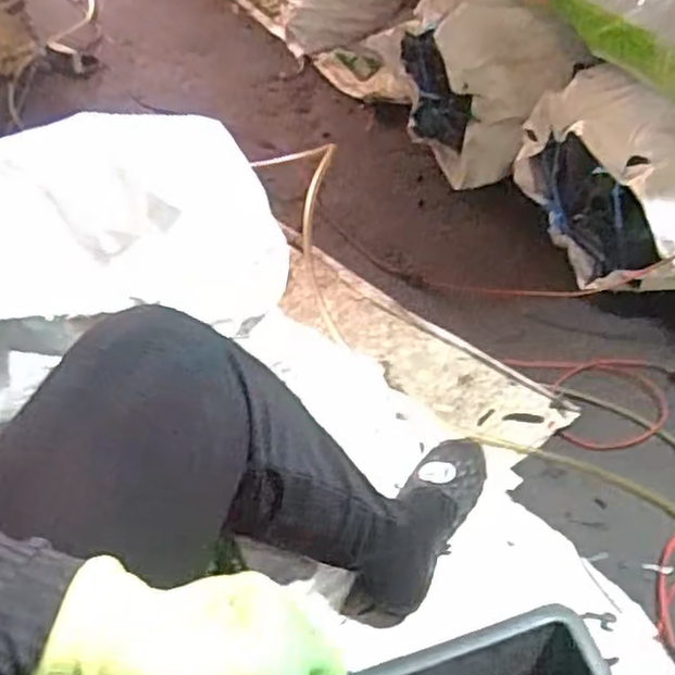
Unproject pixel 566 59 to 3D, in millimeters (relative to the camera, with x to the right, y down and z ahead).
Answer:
(376, -449, 1205)

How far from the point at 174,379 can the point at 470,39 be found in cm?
99.7

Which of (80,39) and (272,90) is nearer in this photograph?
(272,90)

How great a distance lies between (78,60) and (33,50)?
0.376 ft

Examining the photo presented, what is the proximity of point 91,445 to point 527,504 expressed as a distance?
1.848 feet

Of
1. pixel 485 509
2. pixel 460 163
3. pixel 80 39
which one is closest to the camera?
pixel 485 509

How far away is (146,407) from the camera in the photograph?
54.8cm

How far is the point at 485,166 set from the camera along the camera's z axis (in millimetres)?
1384

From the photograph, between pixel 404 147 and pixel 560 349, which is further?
pixel 404 147

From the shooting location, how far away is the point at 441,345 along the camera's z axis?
1.12 metres

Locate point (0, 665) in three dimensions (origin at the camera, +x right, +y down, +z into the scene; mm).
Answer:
(-160, 159, 374)

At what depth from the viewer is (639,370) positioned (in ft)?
3.44

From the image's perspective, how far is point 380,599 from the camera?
0.82 metres

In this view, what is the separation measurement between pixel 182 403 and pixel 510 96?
983 mm

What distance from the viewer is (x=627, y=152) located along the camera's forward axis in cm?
104.4

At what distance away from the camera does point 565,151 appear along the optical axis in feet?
3.75

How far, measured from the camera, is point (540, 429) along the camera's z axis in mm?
993

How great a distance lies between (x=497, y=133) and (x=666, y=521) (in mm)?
772

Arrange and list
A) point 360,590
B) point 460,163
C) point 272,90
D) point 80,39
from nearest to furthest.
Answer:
point 360,590 < point 460,163 < point 272,90 < point 80,39

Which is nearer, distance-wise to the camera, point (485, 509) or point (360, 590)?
point (360, 590)

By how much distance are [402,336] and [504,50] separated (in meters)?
0.53

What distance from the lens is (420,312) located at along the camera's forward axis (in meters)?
1.22

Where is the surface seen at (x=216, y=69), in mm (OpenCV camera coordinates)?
(-290, -669, 1965)
